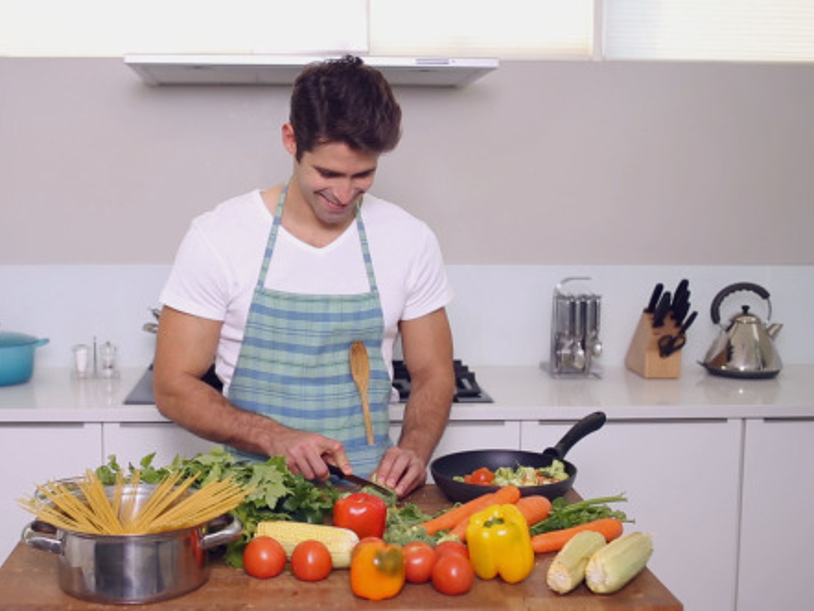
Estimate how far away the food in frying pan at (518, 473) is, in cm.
197.7
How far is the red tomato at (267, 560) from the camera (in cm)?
159.0
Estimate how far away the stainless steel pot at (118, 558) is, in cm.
150.0
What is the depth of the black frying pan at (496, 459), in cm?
209.0
